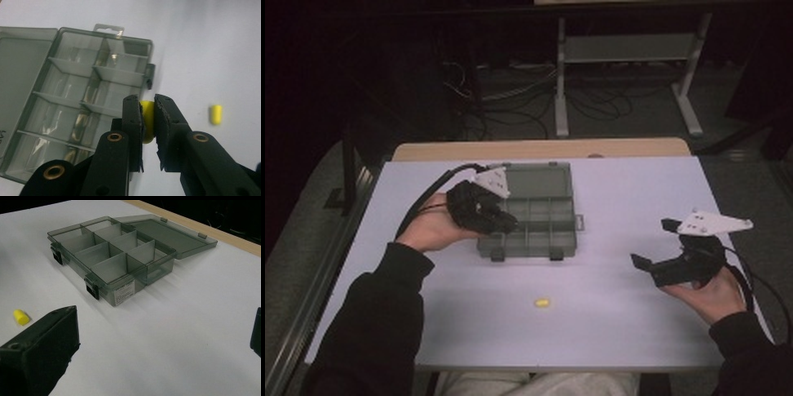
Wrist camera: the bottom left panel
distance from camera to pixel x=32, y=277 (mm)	312
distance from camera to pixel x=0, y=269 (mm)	334
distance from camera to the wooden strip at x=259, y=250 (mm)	370
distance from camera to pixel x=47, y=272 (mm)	320
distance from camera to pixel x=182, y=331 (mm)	216
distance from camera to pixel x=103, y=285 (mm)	232
